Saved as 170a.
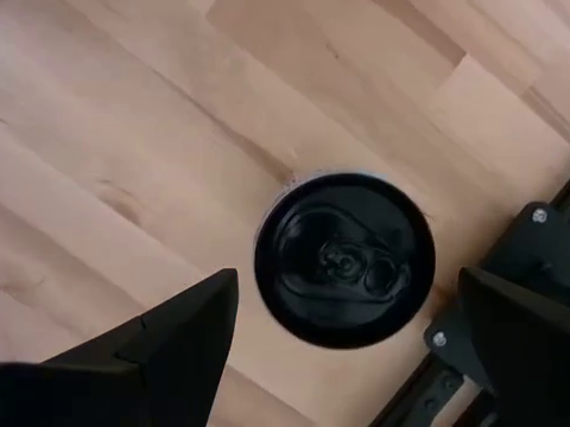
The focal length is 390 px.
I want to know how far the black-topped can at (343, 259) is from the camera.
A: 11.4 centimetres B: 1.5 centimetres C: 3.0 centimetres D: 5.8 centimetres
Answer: A: 11.4 centimetres
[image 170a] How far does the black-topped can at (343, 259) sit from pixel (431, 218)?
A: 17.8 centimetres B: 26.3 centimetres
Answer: A: 17.8 centimetres
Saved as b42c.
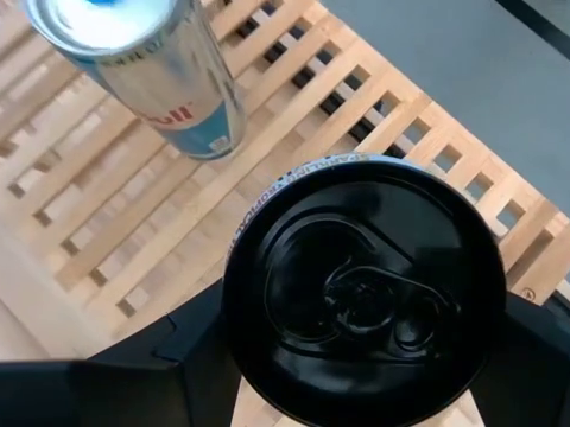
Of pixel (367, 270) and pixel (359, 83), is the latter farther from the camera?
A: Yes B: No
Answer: A: Yes
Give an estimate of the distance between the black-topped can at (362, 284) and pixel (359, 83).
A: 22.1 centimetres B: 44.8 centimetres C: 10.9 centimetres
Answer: A: 22.1 centimetres
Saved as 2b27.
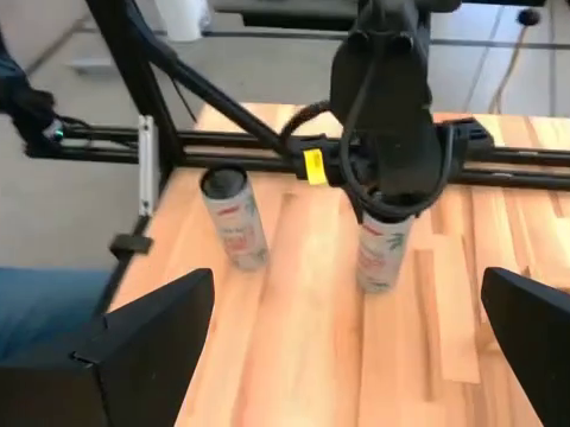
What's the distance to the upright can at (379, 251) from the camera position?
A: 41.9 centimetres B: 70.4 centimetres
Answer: A: 41.9 centimetres
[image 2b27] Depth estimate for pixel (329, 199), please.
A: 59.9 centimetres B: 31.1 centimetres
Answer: A: 59.9 centimetres
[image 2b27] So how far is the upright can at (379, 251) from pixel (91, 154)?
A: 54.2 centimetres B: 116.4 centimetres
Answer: A: 54.2 centimetres
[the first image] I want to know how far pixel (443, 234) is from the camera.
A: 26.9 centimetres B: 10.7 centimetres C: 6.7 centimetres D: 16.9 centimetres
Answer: A: 26.9 centimetres
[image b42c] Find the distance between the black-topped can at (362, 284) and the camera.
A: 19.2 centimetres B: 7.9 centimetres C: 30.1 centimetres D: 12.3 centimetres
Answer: B: 7.9 centimetres
